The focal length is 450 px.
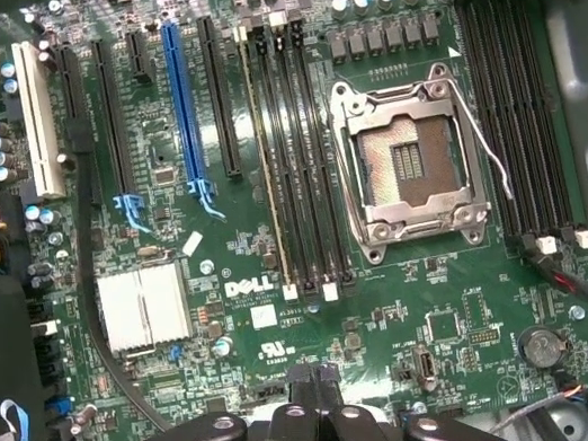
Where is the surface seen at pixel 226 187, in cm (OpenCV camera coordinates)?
(-3.8, -1.8, 25.0)

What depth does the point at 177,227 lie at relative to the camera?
0.249 metres

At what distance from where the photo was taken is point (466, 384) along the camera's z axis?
24.2 cm

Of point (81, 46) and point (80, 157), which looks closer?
point (80, 157)

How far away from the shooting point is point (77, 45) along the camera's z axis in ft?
0.843

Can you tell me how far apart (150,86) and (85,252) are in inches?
3.97

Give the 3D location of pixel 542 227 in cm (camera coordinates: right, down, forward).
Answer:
(13.5, 0.4, 24.4)

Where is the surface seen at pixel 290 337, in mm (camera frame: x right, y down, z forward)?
(-2, 65, 244)

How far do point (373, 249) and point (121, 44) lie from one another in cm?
18.6

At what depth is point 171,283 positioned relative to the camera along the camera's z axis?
23.7 centimetres

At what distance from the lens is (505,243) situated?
0.247 m

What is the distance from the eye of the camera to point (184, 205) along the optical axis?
250mm

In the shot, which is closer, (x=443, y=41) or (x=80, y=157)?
(x=80, y=157)

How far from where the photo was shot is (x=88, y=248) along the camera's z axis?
0.788ft

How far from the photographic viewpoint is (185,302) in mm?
241

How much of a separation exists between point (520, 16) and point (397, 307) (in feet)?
0.575

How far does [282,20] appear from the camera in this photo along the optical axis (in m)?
0.238

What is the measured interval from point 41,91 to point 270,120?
0.426ft

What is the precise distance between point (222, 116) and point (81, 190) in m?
0.085

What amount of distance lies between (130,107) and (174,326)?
127 mm
